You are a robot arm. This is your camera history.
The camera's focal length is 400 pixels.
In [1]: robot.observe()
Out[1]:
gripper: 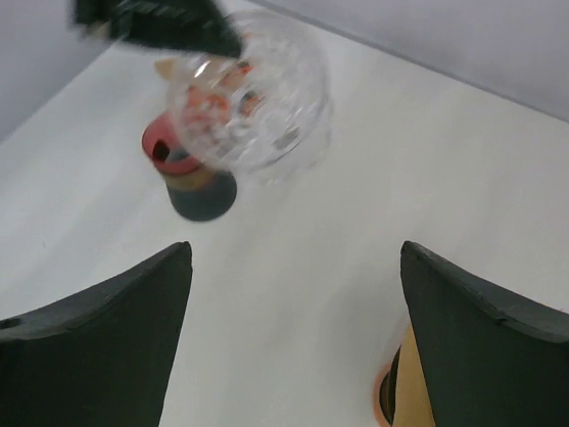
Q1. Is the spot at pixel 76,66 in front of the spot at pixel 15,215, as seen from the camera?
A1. no

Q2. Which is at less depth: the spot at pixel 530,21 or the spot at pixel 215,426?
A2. spot at pixel 215,426

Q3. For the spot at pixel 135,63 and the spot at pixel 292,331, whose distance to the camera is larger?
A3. spot at pixel 135,63

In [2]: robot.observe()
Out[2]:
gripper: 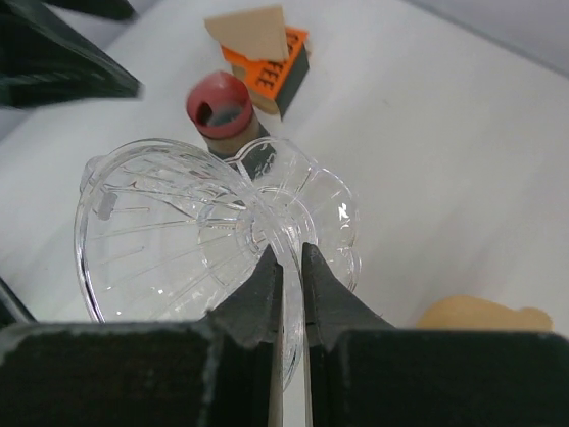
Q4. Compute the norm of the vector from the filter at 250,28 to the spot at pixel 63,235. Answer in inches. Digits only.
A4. 15.4

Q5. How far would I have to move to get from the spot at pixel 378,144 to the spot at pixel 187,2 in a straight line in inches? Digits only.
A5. 16.9

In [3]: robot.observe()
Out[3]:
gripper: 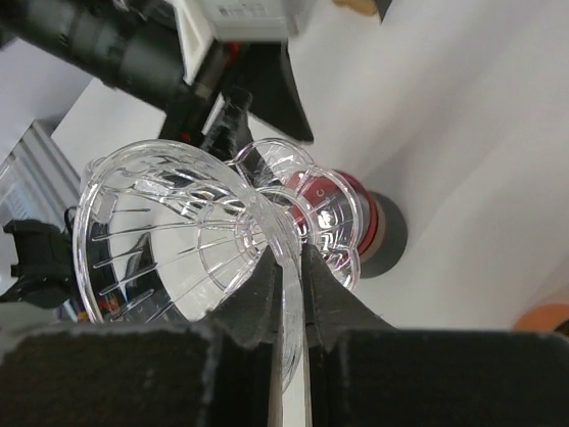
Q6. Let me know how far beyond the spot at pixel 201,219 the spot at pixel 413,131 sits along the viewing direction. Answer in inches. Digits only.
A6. 9.1

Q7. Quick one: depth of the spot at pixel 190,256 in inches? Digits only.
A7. 7.3

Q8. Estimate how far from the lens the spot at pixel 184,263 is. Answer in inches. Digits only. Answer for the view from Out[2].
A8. 7.9

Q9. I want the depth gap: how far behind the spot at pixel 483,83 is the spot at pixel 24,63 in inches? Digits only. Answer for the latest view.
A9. 8.5

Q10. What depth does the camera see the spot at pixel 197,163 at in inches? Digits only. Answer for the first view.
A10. 17.1

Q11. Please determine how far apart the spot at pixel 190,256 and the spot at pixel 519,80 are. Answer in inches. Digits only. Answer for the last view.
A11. 14.3

